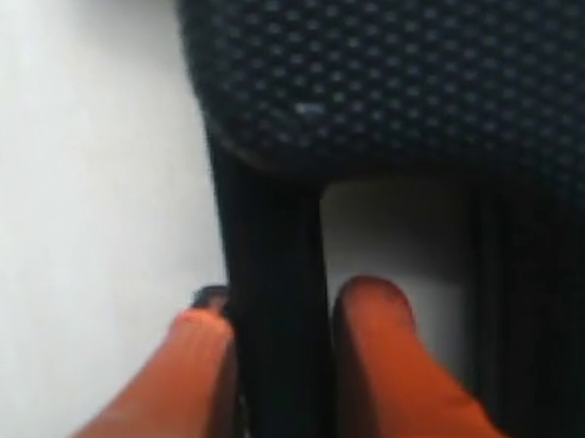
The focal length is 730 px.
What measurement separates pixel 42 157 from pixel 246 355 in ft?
0.178

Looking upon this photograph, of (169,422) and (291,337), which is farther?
(291,337)

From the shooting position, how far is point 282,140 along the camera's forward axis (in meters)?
0.066

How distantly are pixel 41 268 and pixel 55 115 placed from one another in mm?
31

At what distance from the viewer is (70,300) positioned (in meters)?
0.142

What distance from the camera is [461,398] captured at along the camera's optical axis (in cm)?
8.6

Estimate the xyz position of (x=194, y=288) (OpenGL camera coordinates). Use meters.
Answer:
(-0.018, -0.013, -0.139)

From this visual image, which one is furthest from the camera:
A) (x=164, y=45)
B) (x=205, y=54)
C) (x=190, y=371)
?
(x=164, y=45)

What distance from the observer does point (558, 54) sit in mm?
65

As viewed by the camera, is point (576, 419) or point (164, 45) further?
point (164, 45)

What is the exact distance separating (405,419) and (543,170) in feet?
0.098

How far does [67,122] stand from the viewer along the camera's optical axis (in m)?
0.125

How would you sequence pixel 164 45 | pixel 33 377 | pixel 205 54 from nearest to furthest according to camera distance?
1. pixel 205 54
2. pixel 164 45
3. pixel 33 377

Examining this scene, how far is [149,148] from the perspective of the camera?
4.97 inches

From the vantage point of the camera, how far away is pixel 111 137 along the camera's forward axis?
12.6cm

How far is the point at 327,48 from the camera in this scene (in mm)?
63

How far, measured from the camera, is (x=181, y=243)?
13.5 cm

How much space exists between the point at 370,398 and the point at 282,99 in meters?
0.038

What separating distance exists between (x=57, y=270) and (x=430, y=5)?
0.099 metres

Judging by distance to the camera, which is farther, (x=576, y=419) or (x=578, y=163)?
(x=576, y=419)

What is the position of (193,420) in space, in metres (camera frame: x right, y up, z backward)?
(-0.010, -0.021, -0.079)

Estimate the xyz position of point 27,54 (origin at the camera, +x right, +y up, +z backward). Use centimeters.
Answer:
(-4.4, 2.7, -12.0)
